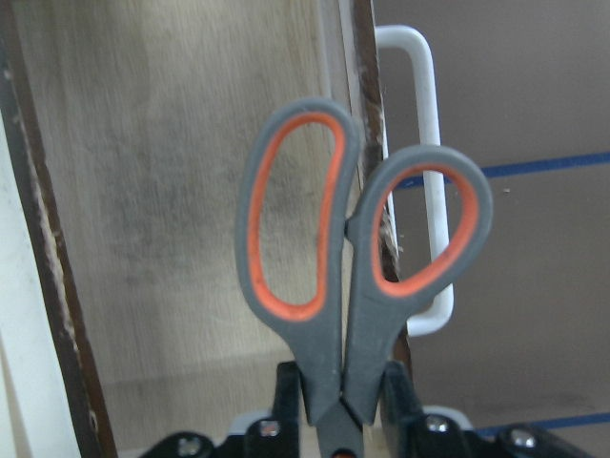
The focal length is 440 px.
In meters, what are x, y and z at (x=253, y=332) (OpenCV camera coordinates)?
(-0.034, 0.065, 0.284)

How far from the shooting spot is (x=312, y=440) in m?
0.16

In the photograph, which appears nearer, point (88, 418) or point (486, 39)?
point (88, 418)

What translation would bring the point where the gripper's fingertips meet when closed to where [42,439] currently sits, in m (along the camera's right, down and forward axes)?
(-0.121, 0.028, 0.021)

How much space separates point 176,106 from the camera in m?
0.27

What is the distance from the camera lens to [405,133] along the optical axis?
38.9cm

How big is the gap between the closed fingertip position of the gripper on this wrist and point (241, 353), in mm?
137

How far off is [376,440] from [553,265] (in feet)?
1.03

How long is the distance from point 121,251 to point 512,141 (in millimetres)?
329

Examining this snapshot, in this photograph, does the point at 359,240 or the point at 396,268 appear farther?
the point at 396,268

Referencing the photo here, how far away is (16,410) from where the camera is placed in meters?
0.17

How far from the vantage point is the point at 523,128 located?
0.39 m

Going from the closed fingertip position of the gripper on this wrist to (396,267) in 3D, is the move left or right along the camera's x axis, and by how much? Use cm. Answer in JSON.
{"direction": "right", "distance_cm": 3.2}

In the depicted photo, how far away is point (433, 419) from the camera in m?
0.12

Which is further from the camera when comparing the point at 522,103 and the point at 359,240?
the point at 522,103

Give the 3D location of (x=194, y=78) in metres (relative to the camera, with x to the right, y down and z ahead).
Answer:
(-0.066, -0.090, 0.263)

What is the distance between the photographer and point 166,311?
280 mm

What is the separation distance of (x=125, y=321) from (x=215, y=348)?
0.06m

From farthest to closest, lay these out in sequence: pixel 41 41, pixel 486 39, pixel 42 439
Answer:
pixel 486 39
pixel 41 41
pixel 42 439

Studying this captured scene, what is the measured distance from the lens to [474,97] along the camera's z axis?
0.38m

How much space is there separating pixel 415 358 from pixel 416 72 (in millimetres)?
274

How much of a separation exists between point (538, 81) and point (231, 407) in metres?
0.36

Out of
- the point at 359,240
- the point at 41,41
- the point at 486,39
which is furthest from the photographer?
the point at 486,39

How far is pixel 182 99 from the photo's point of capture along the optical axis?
264 mm

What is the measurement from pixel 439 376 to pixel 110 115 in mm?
352

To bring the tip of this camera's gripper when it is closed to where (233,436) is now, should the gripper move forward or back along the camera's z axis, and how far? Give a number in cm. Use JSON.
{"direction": "back", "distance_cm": 4.2}

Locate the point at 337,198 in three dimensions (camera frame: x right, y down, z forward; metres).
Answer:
(0.010, -0.010, 0.144)
